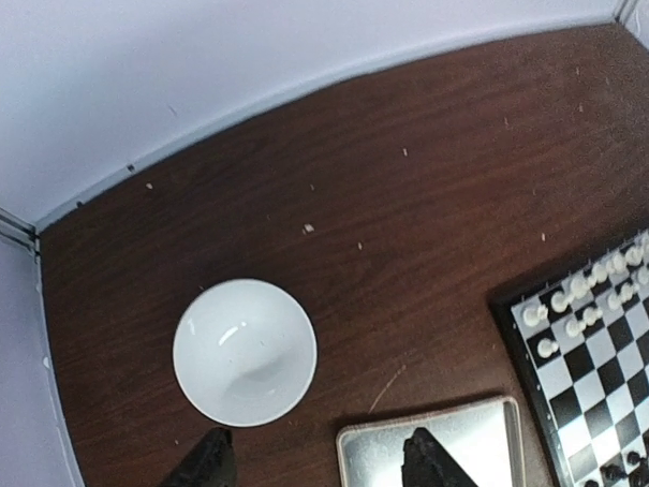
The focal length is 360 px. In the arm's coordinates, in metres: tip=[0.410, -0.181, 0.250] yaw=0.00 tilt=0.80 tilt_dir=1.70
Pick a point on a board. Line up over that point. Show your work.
Board: at (588, 390)
Going straight down, the gripper lands at: (353, 409)
Gap right in the picture ≈ 0.232 m
Gap up in the picture ≈ -0.005 m (measured parallel to the ground, though from here the point appears above the landing spot)
Picture right, in the arm's axes = (cos(yaw), sin(yaw)) = (cos(0.00), sin(0.00)) = (1.000, 0.000)
Picture up, in the arm's axes = (-sin(yaw), cos(yaw)) = (0.000, 1.000)
Move = gap right × picture right + gap up × picture up = 0.232 × (1.000, 0.000) + (-0.005) × (0.000, 1.000) = (0.232, -0.005) m
New position = tip + move = (0.410, -0.181) + (0.232, -0.005) = (0.642, -0.186) m
Length of the move = √(0.232² + (-0.005)²) = 0.232 m
Lined up before moving (within 0.02 m)? 0.232 ≥ 0.02, so no
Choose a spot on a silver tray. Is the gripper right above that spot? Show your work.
Silver tray: at (478, 433)
Going straight down, the gripper lands at: (353, 409)
Gap right in the picture ≈ 0.117 m
Gap up in the picture ≈ -0.031 m
Picture right, in the arm's axes = (cos(yaw), sin(yaw)) = (cos(0.00), sin(0.00)) = (1.000, 0.000)
Picture up, in the arm's axes = (-sin(yaw), cos(yaw)) = (0.000, 1.000)
Move = gap right × picture right + gap up × picture up = 0.117 × (1.000, 0.000) + (-0.031) × (0.000, 1.000) = (0.117, -0.031) m
New position = tip + move = (0.410, -0.181) + (0.117, -0.031) = (0.527, -0.212) m
Length of the move = √(0.117² + (-0.031)²) = 0.121 m
Lined up (within 0.02 m)? 0.121 ≥ 0.02, so no
